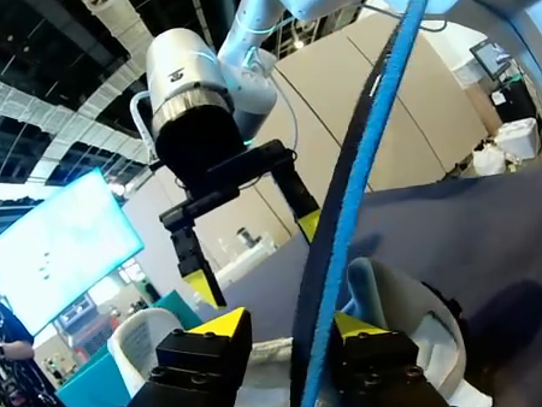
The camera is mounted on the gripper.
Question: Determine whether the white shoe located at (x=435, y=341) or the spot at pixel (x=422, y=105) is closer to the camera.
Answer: The white shoe located at (x=435, y=341).

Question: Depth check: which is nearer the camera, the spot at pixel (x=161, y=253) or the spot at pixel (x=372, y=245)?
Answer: The spot at pixel (x=372, y=245).

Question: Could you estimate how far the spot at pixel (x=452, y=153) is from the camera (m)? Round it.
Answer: 2.1 m.

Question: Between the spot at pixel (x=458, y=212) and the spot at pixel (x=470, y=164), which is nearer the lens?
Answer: The spot at pixel (x=458, y=212).

